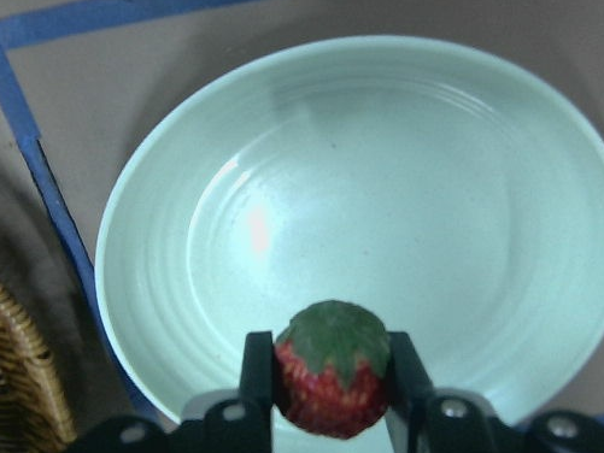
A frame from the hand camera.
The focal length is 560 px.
how far till the fingertips are even with the plate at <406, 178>
No need to be exact. Say it as you would aloud. -> Six centimetres.
how far r the fingers from the strawberry at <332, 351>
No need to be exact. Say it as you would aloud. -> Three centimetres.
Looking at the image, how far left or right of the fingertips is the plate? No need to be exact. Say it as you would aloud. -> Right three centimetres.
